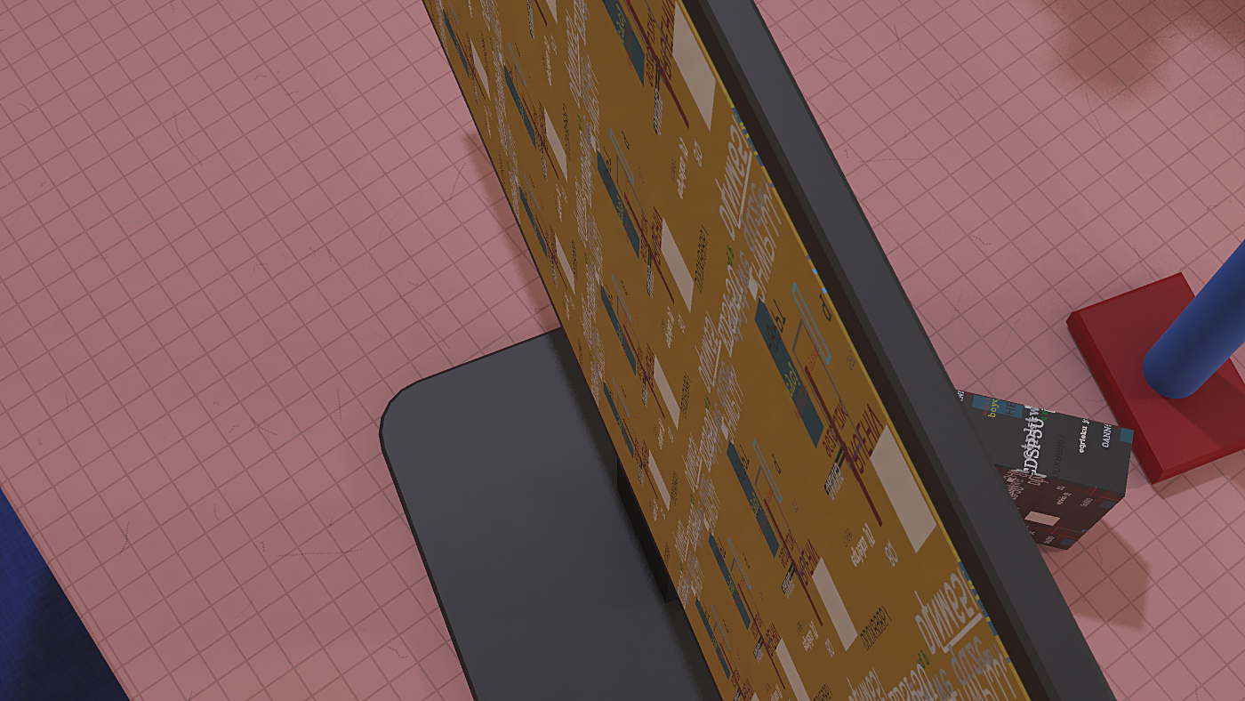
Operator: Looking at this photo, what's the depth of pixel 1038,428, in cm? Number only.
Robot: 62.0
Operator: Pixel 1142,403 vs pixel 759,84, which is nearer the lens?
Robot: pixel 759,84
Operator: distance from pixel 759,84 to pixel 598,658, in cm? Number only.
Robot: 46.0
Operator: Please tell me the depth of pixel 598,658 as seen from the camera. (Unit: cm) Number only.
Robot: 66.2
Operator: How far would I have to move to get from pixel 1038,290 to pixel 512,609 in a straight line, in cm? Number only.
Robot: 28.8
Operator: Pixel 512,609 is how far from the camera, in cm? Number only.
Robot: 67.0
